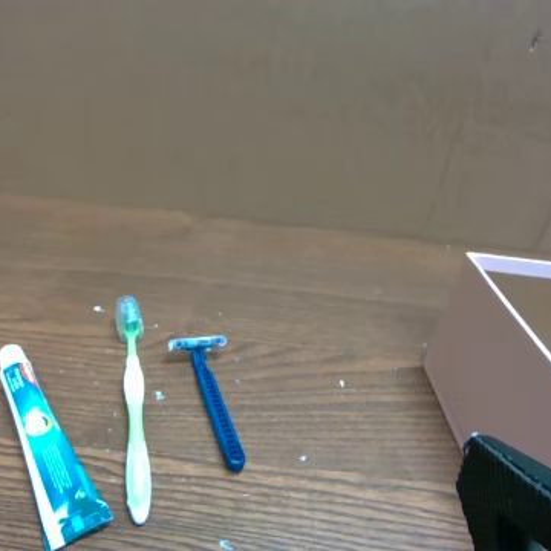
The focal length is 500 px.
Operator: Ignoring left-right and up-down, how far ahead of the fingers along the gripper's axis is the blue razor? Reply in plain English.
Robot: About 241 mm along the axis.
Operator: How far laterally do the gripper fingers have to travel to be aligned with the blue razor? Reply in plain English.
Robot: 17 mm to the left.
